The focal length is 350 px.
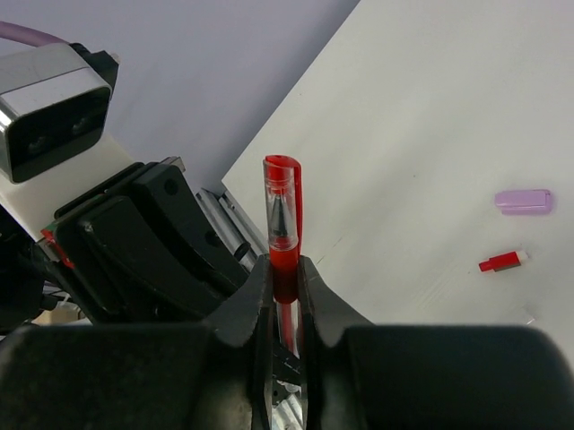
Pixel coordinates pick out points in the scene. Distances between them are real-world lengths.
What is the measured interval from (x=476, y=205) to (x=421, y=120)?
0.14 meters

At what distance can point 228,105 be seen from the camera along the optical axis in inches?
24.25

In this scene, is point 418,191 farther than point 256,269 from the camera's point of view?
Yes

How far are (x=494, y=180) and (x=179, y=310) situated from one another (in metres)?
0.34

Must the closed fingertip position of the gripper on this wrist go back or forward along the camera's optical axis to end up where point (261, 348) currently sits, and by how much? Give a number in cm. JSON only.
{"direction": "back", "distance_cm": 7.3}

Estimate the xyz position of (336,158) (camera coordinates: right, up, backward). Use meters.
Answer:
(0.066, 0.087, -0.504)

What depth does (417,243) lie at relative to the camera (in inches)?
15.35

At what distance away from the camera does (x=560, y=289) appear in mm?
300

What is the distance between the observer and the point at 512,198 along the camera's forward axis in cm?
33.3

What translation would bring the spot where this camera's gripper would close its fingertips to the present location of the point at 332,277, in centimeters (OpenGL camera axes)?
(5.4, -5.4, -29.4)

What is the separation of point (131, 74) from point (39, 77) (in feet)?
1.48

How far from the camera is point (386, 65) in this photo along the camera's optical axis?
505 mm

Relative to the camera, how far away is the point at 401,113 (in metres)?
0.46

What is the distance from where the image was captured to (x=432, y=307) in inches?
14.07

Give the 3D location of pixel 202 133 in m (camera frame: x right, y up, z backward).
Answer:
(-0.157, 0.152, -0.621)

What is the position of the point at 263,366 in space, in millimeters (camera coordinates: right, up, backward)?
(-6, -34, -79)

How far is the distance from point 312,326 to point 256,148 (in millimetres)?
572

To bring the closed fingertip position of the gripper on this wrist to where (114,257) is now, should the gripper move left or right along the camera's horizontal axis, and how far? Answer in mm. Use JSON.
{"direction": "left", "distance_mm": 69}

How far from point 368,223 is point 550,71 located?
25.0 centimetres

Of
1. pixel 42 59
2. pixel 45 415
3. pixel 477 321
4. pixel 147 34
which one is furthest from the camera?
pixel 147 34

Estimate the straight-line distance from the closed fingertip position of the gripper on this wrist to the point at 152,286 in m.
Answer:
0.06

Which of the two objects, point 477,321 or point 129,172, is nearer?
point 129,172

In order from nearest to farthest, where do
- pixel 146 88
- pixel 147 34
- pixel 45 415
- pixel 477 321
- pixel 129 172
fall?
pixel 45 415 < pixel 129 172 < pixel 477 321 < pixel 147 34 < pixel 146 88

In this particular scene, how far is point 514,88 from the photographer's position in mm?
382

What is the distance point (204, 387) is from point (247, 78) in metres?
0.62

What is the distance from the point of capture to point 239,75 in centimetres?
59.4

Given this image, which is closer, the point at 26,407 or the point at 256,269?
the point at 26,407
